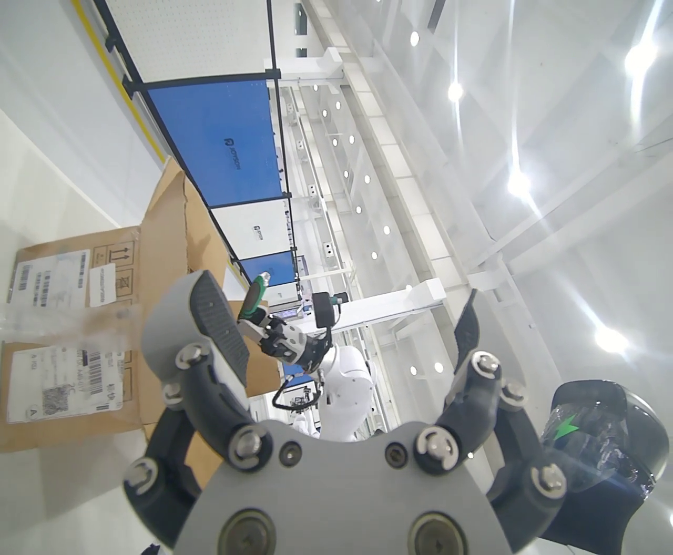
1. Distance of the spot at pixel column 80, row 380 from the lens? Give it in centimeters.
23.7 centimeters.
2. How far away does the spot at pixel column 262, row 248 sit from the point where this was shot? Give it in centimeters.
399.3 centimeters.
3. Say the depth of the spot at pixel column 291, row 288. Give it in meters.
5.347 meters.
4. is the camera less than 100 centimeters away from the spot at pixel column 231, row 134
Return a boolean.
False
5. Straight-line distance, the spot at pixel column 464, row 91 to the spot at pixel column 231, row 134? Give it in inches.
175.6 inches.
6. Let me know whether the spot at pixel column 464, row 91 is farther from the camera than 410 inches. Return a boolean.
False
